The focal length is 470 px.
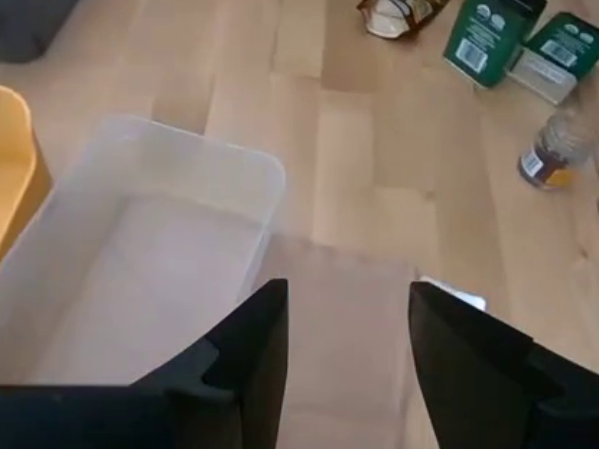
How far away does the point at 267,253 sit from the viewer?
335mm

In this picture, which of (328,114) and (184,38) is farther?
(184,38)

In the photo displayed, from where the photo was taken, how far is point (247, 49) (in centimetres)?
44.0

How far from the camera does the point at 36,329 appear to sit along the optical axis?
28.6cm

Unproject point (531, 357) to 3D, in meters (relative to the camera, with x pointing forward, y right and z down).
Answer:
(0.068, 0.034, 0.019)

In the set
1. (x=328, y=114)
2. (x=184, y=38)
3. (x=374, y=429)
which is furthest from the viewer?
(x=184, y=38)

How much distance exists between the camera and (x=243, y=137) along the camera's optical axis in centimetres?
38.7

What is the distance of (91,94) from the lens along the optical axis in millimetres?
402

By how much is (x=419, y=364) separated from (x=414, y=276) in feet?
0.798

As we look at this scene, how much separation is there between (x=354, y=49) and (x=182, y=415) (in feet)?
1.481

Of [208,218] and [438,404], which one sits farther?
[208,218]

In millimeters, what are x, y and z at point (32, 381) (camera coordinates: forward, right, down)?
(281, -163, 96)

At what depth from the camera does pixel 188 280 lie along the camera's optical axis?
0.321 meters

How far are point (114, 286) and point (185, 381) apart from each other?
27.8 centimetres

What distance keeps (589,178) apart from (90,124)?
16.49 inches

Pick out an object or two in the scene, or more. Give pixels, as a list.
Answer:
- clear tray [139,247]

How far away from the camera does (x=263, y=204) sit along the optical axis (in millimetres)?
355

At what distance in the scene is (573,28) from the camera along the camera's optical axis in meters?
0.435
